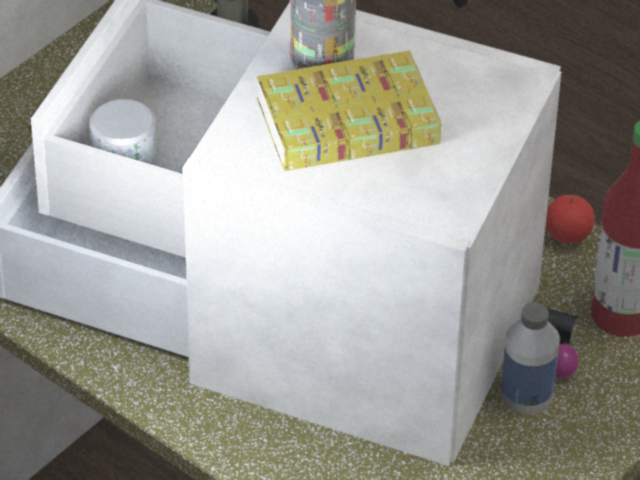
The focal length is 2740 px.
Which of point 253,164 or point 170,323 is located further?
point 170,323

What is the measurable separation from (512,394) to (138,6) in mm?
621

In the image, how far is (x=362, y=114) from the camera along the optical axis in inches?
115.33

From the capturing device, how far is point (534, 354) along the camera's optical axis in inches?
120.72

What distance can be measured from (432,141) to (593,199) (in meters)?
1.609

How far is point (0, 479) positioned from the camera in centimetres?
401.6

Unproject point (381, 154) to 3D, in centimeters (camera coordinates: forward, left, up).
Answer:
(293.3, -6.6, 9.2)

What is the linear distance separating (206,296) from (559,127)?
1.695 metres

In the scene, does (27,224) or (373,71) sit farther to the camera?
(27,224)

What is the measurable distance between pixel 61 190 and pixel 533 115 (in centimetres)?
53.3

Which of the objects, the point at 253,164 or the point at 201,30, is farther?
the point at 201,30

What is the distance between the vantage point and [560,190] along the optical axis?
4527 millimetres

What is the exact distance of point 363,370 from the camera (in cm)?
302.6

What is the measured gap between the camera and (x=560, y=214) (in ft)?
10.805

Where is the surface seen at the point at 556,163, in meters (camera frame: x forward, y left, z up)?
(4.572, -0.395, 0.128)

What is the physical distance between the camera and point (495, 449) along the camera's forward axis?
3.099 m

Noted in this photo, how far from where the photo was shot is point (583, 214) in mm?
3294
